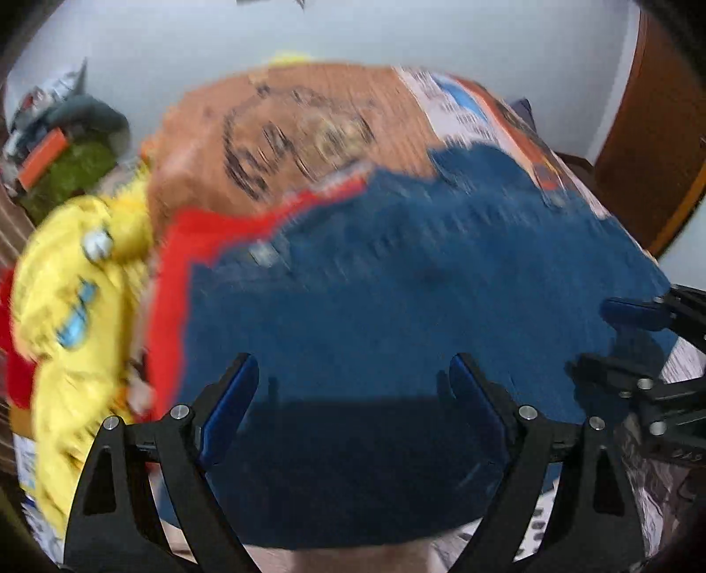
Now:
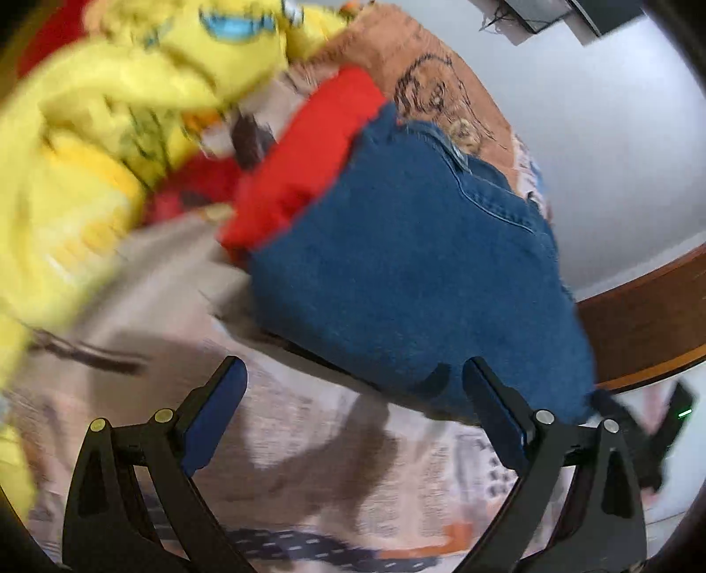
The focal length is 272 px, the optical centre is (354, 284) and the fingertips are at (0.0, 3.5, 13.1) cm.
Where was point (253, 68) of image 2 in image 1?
[109, 338]
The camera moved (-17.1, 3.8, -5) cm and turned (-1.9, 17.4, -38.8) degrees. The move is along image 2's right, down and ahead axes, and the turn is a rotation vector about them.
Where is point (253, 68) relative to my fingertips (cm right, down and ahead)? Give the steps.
Match in image 1: (109, 338)
Lens distortion: too large to triangulate
Estimated depth ≈ 14.2 cm
Right of the camera ≈ -7.4 cm
Down from the camera ≈ -15.9 cm
Offset = (right, down, depth) - fingertips = (-7.4, -15.9, 14.2) - (0.0, 3.5, 13.1) = (-7.4, -19.4, 1.1) cm
If I closed now, would that point be between the fingertips? no
